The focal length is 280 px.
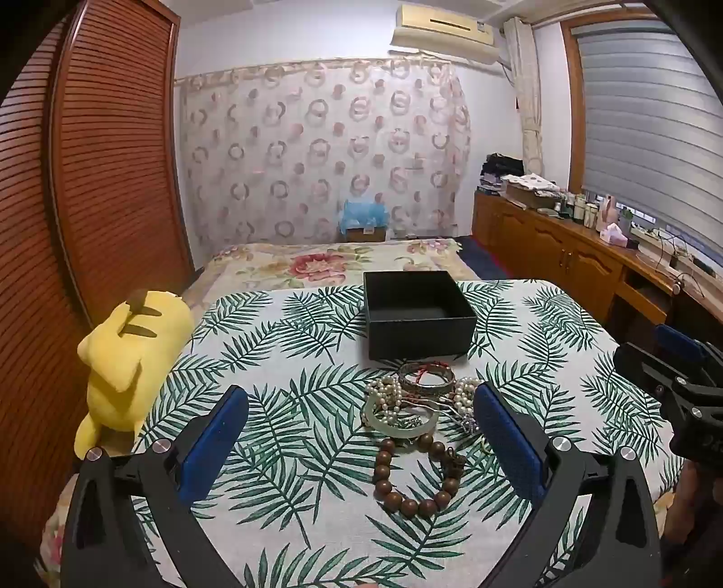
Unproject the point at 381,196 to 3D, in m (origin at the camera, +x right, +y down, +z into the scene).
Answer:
(0.163, -0.886, 2.097)

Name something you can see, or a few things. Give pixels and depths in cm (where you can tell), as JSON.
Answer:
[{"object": "open black box", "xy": [418, 312]}, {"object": "floral bed", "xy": [339, 263], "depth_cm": 130.6}, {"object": "cluttered wooden counter", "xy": [588, 244], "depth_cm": 106.8}, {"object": "pale jade bangle", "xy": [400, 423]}, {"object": "metal bangle", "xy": [427, 378]}, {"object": "brown wooden bead bracelet", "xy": [418, 475]}]

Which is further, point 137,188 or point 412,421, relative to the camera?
point 137,188

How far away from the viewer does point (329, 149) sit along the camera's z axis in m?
1.850

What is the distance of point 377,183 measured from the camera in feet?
6.698

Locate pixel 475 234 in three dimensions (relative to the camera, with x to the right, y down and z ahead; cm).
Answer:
(101.8, -65.2, 228.1)

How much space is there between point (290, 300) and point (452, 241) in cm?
132.5

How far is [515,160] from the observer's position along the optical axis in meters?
1.778

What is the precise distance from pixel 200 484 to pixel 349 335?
0.312m

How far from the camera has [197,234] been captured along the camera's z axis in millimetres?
1995

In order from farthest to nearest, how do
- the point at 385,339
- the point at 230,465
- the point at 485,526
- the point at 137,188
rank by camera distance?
the point at 137,188
the point at 385,339
the point at 230,465
the point at 485,526

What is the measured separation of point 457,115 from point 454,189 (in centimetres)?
65.6

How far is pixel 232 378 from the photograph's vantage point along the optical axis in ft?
0.984

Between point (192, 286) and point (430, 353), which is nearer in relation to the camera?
point (430, 353)

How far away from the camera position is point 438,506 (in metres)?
0.171

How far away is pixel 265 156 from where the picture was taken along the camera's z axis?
5.870 ft

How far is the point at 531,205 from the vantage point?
150.1cm

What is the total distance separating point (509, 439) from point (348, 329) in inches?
12.49
